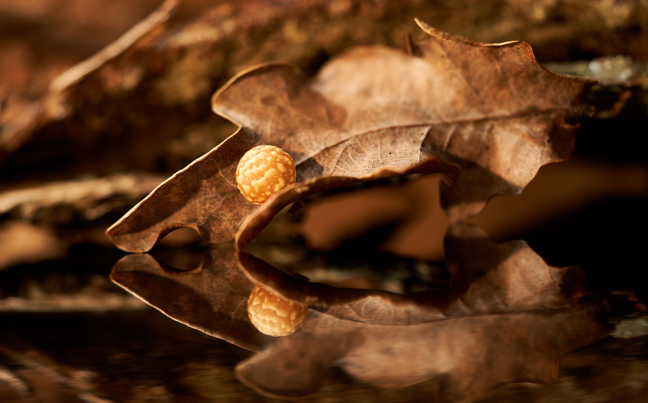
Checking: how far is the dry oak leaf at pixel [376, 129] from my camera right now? roughly 0.131 m
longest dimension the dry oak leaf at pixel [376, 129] roughly 0.085 m
